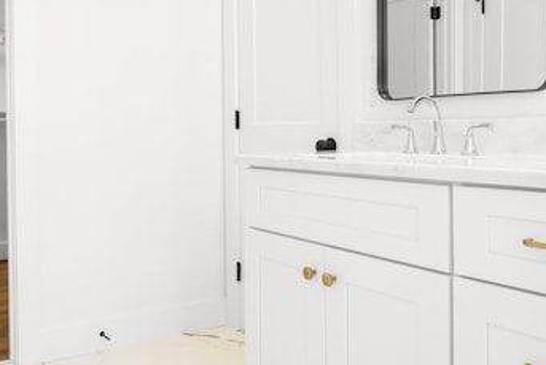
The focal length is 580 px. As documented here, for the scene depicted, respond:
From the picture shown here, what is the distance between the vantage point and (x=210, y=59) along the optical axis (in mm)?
2845

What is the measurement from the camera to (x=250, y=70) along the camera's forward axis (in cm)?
272

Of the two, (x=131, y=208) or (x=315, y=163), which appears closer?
(x=315, y=163)

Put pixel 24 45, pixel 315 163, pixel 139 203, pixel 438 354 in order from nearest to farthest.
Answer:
1. pixel 438 354
2. pixel 315 163
3. pixel 24 45
4. pixel 139 203

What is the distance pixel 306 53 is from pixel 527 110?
958 mm

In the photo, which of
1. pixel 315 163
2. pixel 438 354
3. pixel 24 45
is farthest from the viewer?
pixel 24 45

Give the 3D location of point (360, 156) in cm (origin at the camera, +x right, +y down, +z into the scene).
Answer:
(28, -9, 191)

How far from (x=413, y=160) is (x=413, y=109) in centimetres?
26

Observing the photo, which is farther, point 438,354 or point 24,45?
point 24,45

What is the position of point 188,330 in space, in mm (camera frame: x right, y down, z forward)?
(-412, 708, 2838)

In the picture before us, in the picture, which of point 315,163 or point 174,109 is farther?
point 174,109

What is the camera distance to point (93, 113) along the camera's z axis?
2.50 metres

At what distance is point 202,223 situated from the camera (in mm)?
2879

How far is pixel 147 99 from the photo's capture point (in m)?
2.65

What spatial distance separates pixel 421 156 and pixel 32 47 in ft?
5.21

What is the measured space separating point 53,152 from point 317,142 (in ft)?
3.67

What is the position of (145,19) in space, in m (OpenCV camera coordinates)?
(-0.59, -0.76, 2.61)

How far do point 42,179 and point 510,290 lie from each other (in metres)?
1.89

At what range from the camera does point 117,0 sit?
2.52m

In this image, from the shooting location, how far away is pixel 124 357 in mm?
2498

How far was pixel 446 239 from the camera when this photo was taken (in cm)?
125

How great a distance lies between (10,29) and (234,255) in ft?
4.85

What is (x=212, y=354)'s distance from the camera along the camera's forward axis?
101 inches
